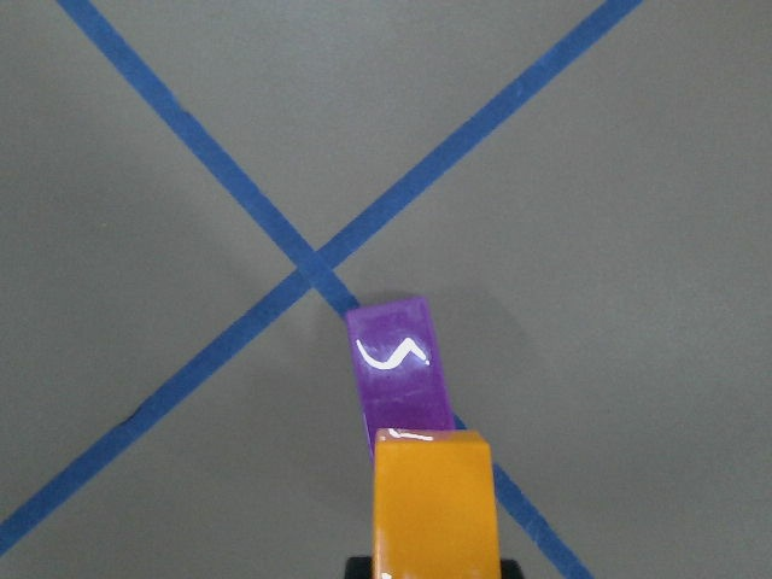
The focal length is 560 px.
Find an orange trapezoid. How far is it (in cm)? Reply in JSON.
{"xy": [434, 499], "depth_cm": 14.1}
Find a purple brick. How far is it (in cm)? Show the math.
Pixel: (398, 375)
Opposite edges: (357, 381), (440, 364)
Apparent span = sqrt((440 - 357)**2 + (381 - 364)**2) = 85 px
True span ~ 3.0 cm
Depth = focal length * true span / apparent span = 560 * 3.0 / 85 = 19.8 cm
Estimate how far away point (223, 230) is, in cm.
22.4
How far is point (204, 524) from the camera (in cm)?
22.7
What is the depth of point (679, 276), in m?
0.229
